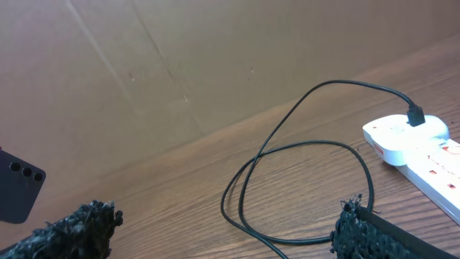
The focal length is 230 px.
- the white adapter at pixel [417, 148] horizontal side vs hand: right
